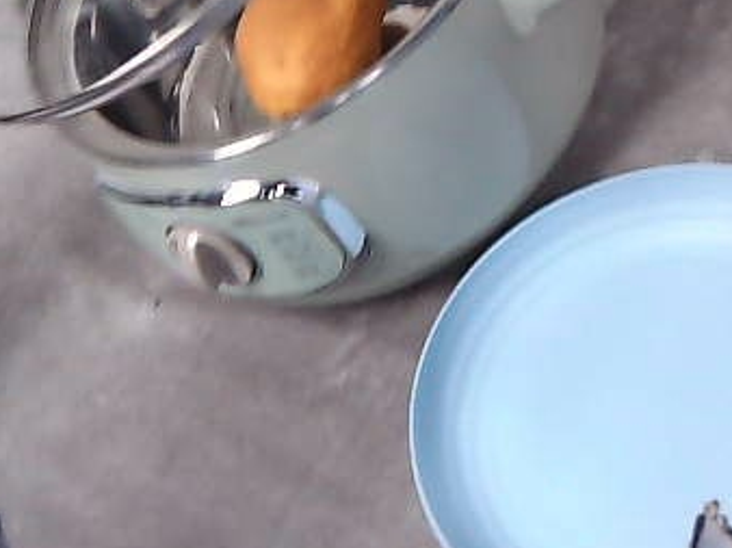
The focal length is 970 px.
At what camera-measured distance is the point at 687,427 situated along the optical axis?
1.227ft

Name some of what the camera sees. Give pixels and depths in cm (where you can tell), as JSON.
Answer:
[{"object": "raised lid", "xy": [9, 11]}, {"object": "orange-brown potato", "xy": [310, 20], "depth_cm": 43.8}, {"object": "steamer", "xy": [466, 115], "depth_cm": 38.0}]

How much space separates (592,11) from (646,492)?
0.200 meters

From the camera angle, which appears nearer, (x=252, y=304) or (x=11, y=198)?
(x=252, y=304)

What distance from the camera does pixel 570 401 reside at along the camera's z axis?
0.398 m

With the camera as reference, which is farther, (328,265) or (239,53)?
(239,53)

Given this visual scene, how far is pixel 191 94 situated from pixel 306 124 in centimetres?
16.4

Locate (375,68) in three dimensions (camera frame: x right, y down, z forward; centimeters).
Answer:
(0.3, -7.2, 35.0)

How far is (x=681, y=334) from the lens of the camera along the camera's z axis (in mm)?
394

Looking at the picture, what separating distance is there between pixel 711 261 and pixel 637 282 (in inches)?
1.17

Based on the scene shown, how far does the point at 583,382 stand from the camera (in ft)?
1.310

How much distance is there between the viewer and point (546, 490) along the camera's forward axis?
1.255 ft

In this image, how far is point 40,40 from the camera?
455 mm

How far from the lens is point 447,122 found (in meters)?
0.377

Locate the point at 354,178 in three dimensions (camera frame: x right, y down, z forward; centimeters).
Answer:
(-0.5, -3.6, 37.6)

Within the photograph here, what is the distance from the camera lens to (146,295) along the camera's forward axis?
1.750ft

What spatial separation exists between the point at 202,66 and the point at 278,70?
3.21 inches

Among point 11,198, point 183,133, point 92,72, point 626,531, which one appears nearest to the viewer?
point 626,531
